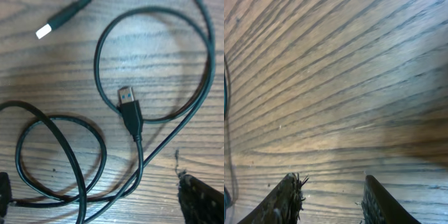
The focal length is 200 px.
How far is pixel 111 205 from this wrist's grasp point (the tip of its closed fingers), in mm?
140

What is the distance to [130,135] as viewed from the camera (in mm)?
198

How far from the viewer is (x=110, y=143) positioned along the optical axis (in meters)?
0.198

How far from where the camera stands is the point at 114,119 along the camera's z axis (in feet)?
0.630

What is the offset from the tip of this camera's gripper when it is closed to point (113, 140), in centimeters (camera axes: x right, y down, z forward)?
(0.9, -0.6, 10.3)

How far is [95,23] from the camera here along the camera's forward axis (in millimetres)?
168

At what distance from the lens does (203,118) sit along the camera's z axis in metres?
0.204

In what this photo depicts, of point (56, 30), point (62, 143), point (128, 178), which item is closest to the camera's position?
point (56, 30)

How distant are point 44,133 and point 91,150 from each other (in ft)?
0.156

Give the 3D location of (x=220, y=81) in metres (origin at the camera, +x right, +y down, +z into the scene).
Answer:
(0.101, -0.029, 0.197)

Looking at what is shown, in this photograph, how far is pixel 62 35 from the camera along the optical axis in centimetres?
16.7

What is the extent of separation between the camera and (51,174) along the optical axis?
19.8 cm

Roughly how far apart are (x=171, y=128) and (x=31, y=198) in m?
0.159

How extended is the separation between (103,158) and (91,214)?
6.9cm

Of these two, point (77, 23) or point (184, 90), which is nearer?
point (77, 23)

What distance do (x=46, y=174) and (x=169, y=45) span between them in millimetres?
168

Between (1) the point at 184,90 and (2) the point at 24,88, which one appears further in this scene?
(1) the point at 184,90

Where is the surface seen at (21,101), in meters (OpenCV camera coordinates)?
(-0.081, -0.010, 0.175)

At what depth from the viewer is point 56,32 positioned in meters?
0.165

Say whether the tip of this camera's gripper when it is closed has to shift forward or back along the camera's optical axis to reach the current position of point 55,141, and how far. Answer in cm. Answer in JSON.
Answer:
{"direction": "forward", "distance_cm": 9.5}

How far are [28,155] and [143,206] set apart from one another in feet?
0.441

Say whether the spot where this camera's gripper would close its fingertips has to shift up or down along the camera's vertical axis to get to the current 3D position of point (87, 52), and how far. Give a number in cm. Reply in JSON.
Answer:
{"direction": "up", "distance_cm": 8.5}

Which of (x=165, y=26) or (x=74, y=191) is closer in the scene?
(x=165, y=26)

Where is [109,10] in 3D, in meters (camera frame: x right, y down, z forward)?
(-0.003, -0.084, 0.167)

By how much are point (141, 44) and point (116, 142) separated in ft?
0.307

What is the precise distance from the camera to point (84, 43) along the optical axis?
0.171 meters

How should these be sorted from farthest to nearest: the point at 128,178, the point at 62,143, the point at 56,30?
the point at 128,178 > the point at 62,143 > the point at 56,30
